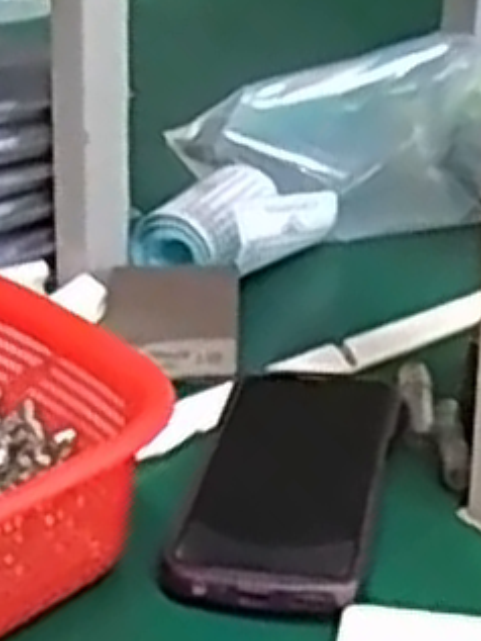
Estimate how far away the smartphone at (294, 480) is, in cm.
60.8
